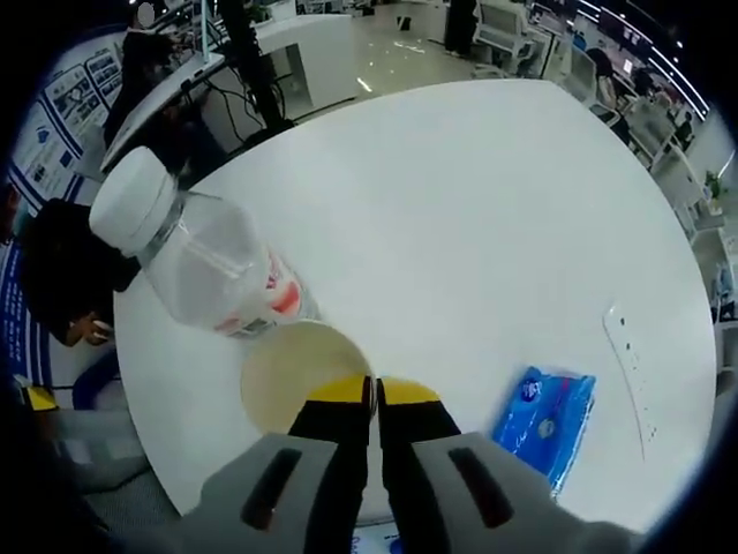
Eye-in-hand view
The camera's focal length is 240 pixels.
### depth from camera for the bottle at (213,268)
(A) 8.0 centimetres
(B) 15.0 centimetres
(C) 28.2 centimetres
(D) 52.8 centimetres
(A) 8.0 centimetres

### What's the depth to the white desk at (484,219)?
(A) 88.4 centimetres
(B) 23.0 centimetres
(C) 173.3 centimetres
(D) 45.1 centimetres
(B) 23.0 centimetres

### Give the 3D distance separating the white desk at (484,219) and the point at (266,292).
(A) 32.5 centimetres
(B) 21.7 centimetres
(B) 21.7 centimetres

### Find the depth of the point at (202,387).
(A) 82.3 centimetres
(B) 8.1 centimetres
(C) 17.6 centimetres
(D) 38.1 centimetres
(C) 17.6 centimetres

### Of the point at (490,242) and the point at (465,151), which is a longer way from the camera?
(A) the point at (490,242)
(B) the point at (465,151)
(B) the point at (465,151)

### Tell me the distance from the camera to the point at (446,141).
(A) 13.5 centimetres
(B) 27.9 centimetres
(B) 27.9 centimetres

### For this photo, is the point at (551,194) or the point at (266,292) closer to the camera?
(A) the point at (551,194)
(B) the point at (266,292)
(B) the point at (266,292)

